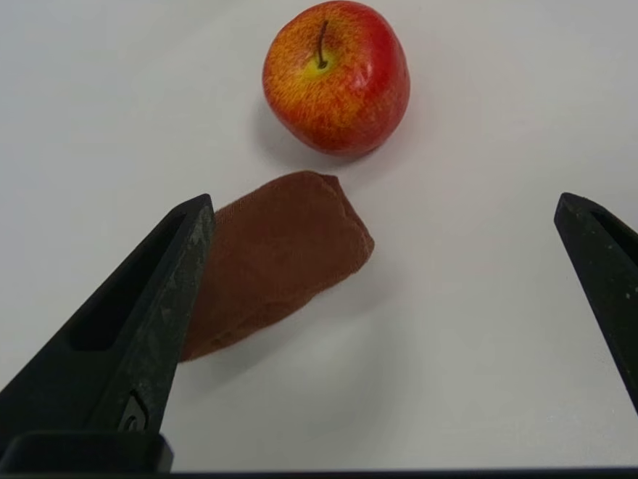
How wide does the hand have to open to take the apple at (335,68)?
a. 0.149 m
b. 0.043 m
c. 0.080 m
c. 0.080 m

